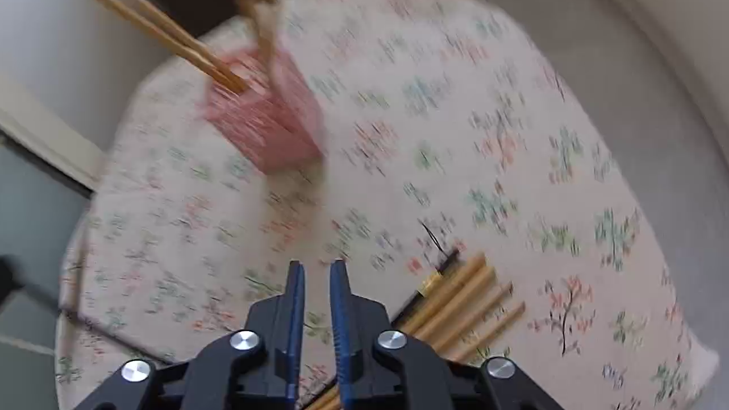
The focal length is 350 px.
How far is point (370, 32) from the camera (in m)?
0.39
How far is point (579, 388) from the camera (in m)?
0.16
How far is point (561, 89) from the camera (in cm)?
26.3
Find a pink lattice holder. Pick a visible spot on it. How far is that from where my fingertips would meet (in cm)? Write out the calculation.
Where the fingertips would meet: at (318, 284), depth ≈ 12.9 cm
Pink lattice holder: at (272, 123), depth ≈ 28.0 cm
Forward = object depth - fingertip depth = 28.0 - 12.9 = 15.1 cm
Right of the fingertips ≈ -3.6 cm
Down from the fingertips ≈ -8.9 cm
Straight-line distance = √(forward² + right² + down²) = √(15.1² + (-3.6)² + (-8.9)²) = 17.9 cm
